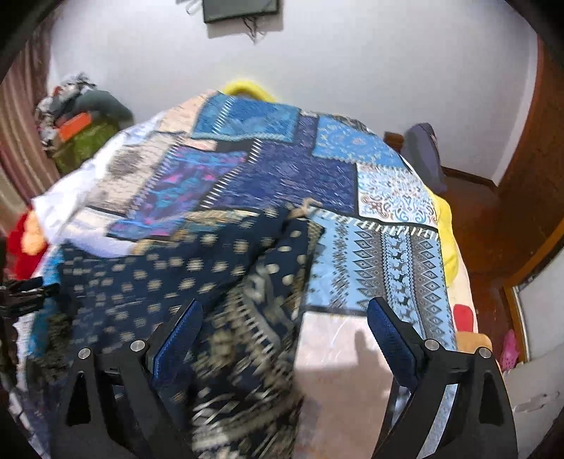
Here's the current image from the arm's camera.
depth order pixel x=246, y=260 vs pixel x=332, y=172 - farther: Pixel x=332, y=172
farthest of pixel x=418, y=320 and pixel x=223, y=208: Pixel x=223, y=208
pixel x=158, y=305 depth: 18 cm
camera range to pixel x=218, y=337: 16 cm
